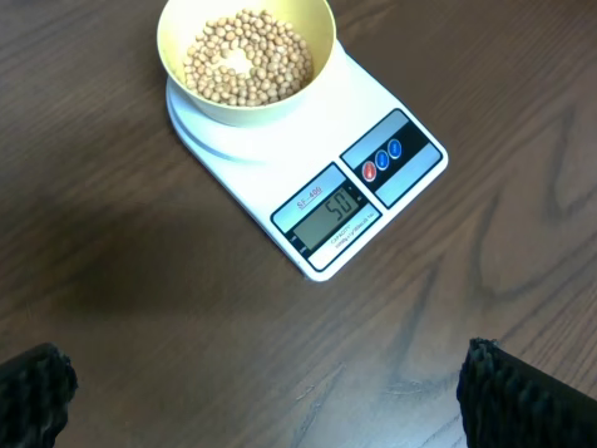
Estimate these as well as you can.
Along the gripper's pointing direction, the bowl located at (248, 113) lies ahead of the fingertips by 7.8 inches.
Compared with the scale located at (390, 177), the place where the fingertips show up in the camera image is lower.
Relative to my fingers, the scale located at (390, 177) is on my right.
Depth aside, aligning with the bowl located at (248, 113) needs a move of 0.5 inches left and 0.9 inches up.
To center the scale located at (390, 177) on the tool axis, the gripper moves 3.7 inches right and 1.3 inches down.
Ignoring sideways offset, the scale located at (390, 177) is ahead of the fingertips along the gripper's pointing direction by 9.0 inches.
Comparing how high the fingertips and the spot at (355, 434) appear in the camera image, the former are higher.
